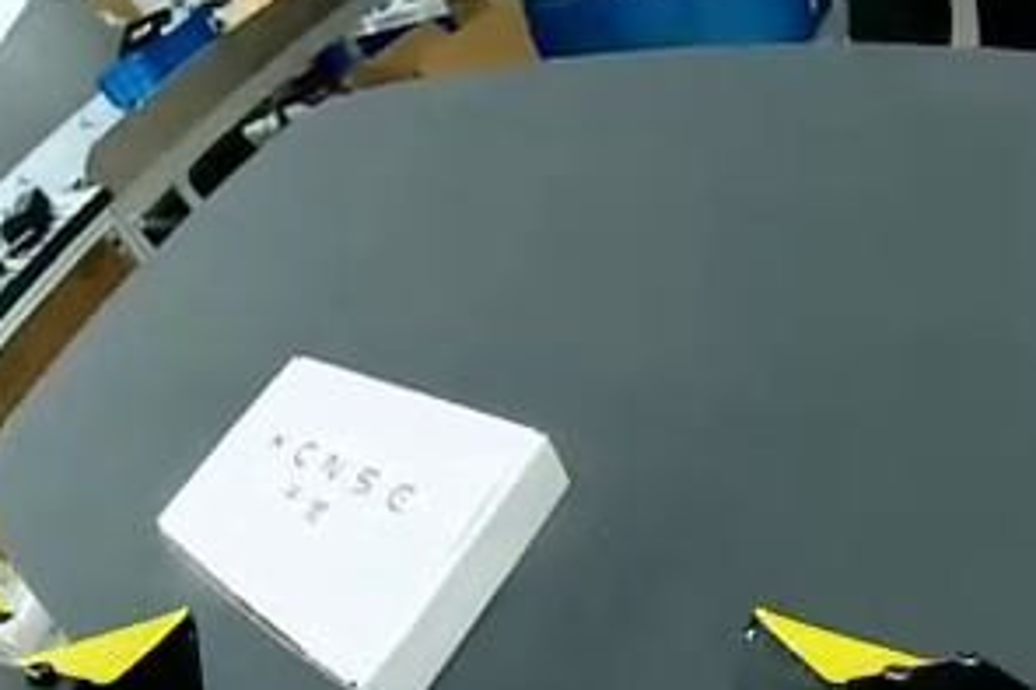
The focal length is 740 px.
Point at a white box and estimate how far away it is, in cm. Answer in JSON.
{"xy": [365, 513], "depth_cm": 33.3}
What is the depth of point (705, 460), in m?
0.329
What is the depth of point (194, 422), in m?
0.538
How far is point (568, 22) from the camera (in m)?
2.527
